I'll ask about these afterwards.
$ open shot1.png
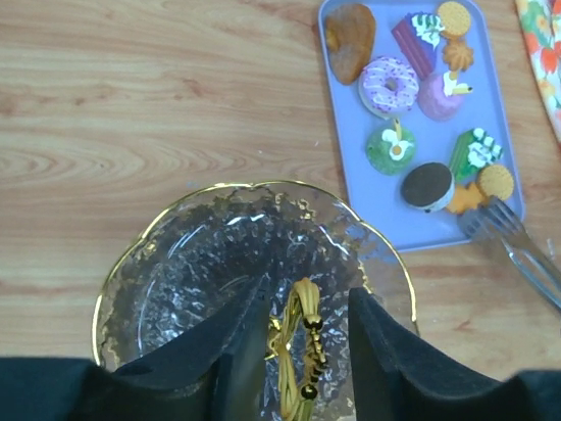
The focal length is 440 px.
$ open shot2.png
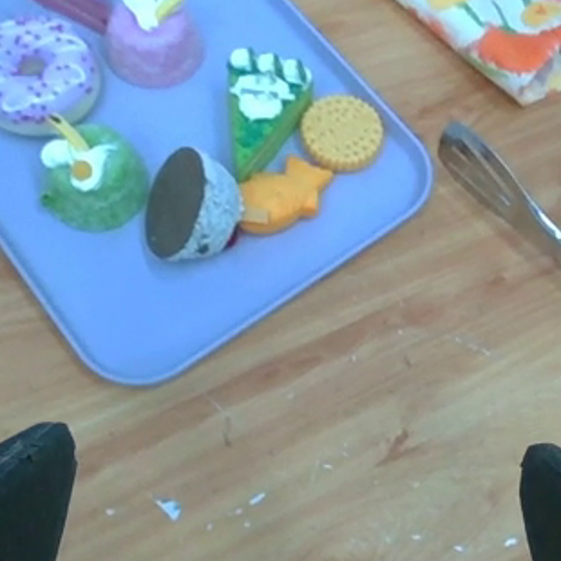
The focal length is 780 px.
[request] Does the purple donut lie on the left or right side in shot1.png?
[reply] right
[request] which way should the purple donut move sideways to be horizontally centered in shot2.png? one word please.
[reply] right
